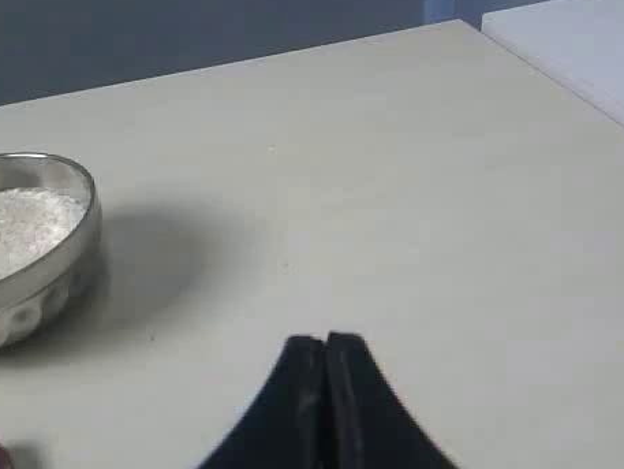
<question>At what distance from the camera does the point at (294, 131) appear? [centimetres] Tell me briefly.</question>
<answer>Looking through the camera, the point at (294, 131) is about 54.7 centimetres away.</answer>
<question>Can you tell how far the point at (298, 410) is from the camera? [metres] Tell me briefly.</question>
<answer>Relative to the camera, the point at (298, 410) sits at a depth of 0.090 metres.</answer>
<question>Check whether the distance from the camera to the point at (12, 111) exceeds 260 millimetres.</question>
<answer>yes</answer>
